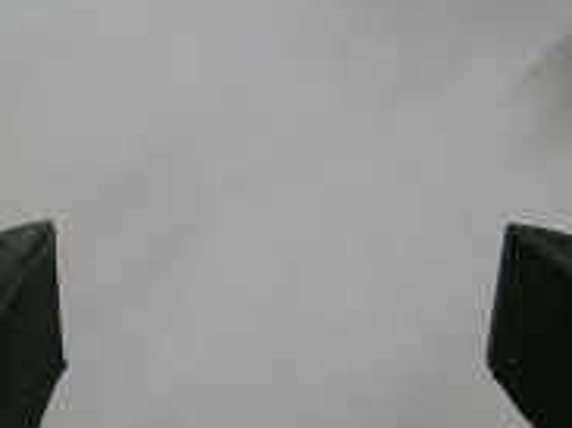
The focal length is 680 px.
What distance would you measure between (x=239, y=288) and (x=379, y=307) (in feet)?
0.156

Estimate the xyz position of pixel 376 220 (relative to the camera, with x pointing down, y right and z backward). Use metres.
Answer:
(0.003, 0.030, -0.241)

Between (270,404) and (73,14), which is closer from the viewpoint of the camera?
(270,404)

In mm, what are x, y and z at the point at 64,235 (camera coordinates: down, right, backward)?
(7, -70, -208)

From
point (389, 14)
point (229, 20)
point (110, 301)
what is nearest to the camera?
point (110, 301)

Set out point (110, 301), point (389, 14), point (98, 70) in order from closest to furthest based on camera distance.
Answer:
point (110, 301)
point (98, 70)
point (389, 14)

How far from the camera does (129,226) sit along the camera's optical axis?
21.5 centimetres

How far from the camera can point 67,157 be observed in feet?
0.717

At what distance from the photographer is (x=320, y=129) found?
0.249 meters

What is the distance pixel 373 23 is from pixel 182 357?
152 millimetres

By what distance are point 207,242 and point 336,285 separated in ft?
0.147

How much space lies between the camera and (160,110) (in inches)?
9.24

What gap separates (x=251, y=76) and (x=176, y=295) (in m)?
0.088

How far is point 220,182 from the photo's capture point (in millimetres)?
230

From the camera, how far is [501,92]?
0.278m

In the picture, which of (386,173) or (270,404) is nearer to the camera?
(270,404)

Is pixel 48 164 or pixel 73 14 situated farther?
pixel 73 14

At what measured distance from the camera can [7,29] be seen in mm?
231

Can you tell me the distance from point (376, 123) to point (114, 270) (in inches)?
4.38

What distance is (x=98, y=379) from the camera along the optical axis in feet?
0.636

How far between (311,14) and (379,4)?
0.098 ft

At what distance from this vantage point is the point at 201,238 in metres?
0.220

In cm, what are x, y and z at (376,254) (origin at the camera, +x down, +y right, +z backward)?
(1.4, 3.0, -23.6)
